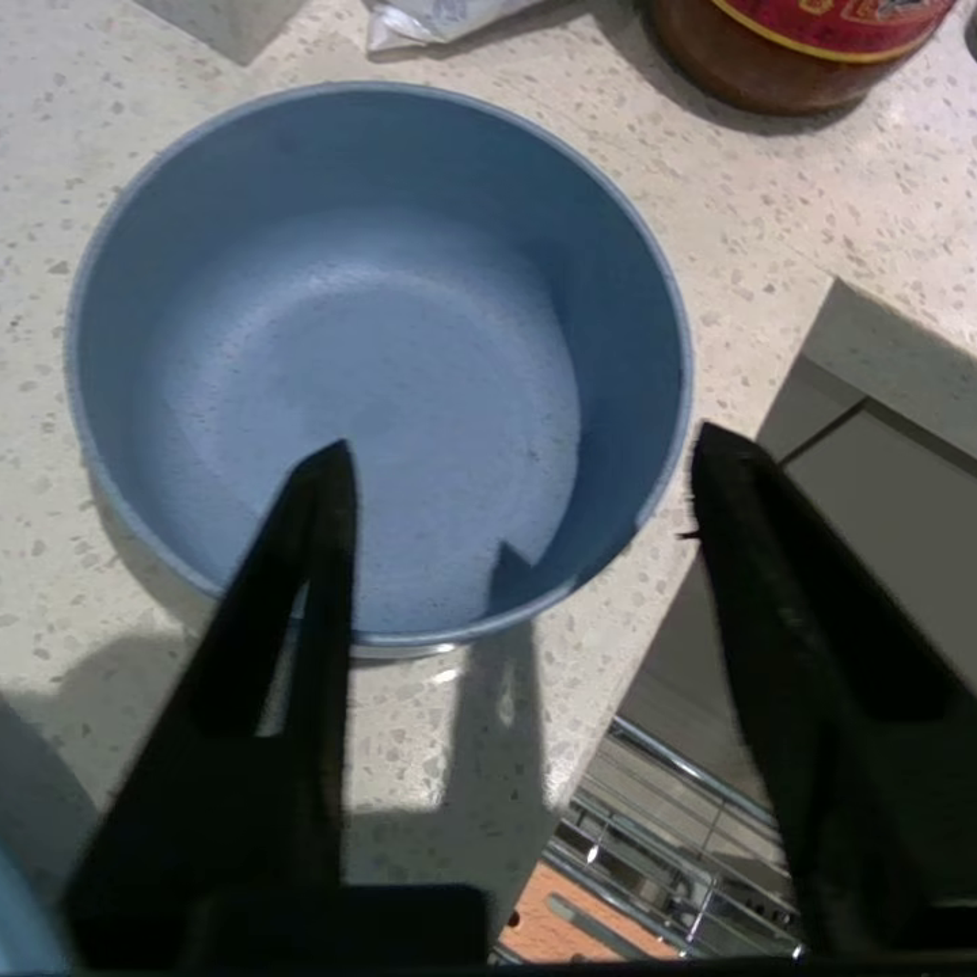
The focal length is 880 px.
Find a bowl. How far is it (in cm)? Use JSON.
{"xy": [377, 354], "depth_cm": 21.8}
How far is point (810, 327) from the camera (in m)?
0.270
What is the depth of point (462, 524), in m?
0.209
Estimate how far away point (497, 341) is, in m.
0.221
